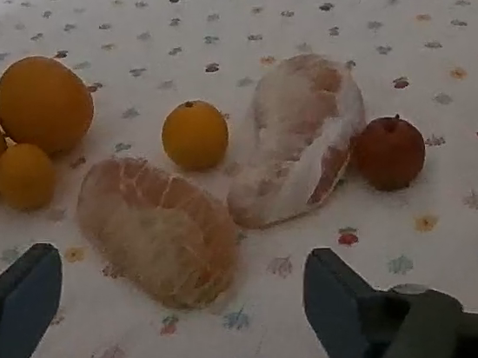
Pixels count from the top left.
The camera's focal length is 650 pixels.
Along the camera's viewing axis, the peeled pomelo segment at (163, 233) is 7.9 in out.
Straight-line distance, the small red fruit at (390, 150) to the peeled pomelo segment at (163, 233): 3.2 in.
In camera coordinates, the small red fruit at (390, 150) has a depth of 8.3 in.
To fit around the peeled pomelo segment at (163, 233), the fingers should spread 1.5 in.
